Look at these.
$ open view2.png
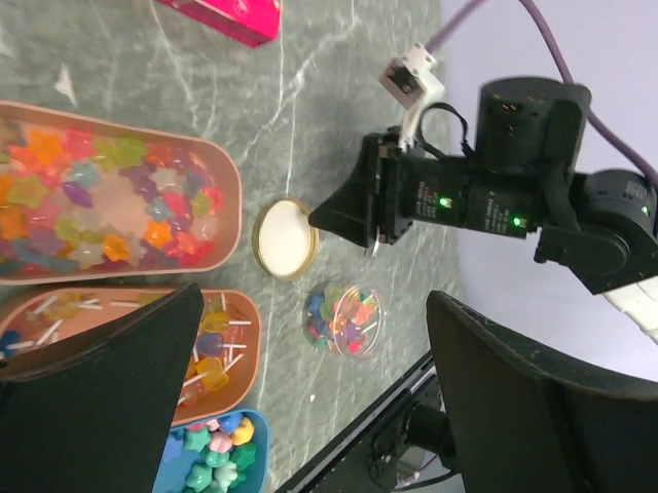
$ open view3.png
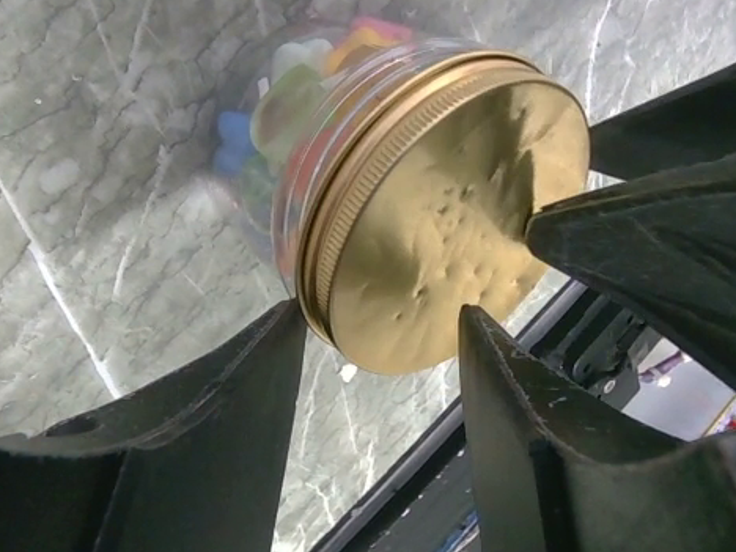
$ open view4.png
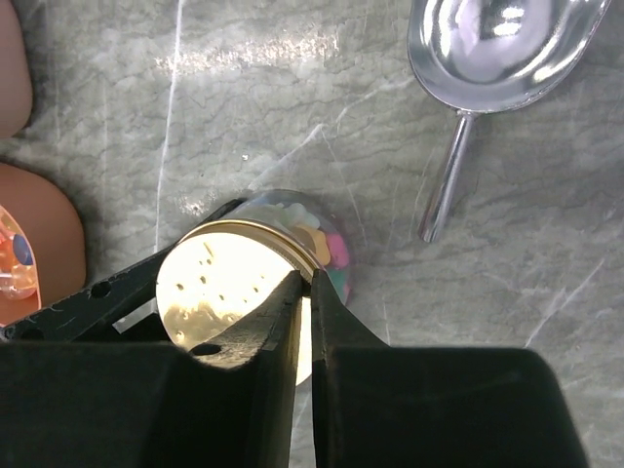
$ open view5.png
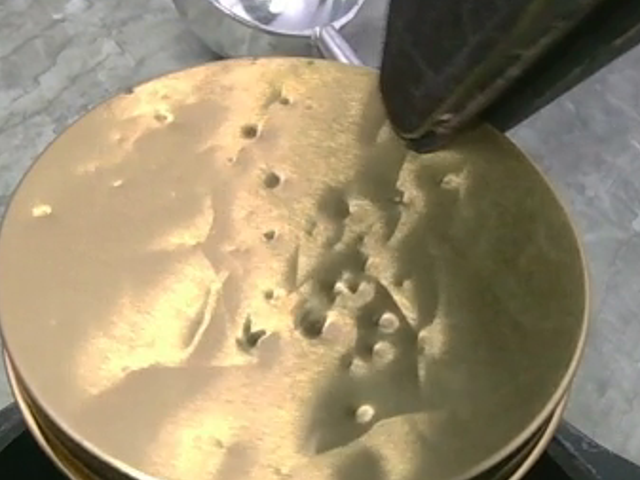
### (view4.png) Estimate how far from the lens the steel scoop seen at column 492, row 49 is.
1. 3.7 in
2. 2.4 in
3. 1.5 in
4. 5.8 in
4

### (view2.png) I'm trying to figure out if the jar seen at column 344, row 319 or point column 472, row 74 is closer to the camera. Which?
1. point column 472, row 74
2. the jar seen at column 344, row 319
2

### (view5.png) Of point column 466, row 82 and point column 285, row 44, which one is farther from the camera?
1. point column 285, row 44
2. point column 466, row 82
1

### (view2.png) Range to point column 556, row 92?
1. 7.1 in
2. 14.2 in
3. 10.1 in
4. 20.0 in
3

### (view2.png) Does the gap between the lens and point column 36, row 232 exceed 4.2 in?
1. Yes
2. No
1

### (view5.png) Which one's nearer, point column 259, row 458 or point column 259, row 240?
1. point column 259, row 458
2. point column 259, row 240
1

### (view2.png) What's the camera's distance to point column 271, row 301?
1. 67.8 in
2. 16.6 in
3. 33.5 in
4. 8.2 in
2

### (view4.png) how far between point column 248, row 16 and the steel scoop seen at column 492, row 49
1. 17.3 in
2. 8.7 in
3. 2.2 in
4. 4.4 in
4

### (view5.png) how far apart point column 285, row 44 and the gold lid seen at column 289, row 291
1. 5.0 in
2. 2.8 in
1

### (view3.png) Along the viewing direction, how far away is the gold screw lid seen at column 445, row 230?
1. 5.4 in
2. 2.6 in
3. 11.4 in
1

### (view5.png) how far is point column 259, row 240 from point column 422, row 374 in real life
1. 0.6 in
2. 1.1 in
2

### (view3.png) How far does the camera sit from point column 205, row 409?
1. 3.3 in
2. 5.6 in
1

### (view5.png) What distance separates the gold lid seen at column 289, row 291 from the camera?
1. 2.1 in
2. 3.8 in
2

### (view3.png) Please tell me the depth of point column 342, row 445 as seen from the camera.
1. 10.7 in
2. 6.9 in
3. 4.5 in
1

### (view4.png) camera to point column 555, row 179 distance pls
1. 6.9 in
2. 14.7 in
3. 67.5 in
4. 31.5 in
1

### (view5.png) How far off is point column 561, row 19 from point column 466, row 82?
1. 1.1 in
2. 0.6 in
2

